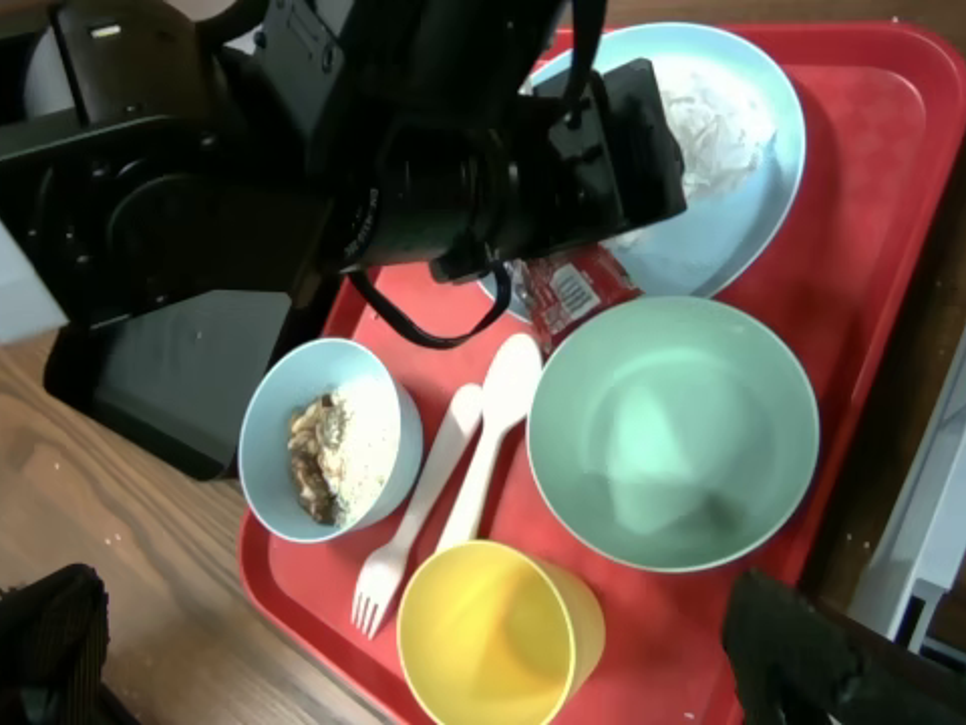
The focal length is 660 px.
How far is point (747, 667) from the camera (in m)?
0.089
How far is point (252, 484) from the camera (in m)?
0.395
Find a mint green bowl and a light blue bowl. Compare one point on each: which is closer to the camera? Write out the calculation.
Mint green bowl: pixel (673, 419), depth ≈ 31.8 cm
Light blue bowl: pixel (329, 363), depth ≈ 40.8 cm
Depths: 31.8 < 40.8
Answer: mint green bowl
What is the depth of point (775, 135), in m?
0.318
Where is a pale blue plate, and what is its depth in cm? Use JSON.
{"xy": [705, 244], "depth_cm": 33.4}
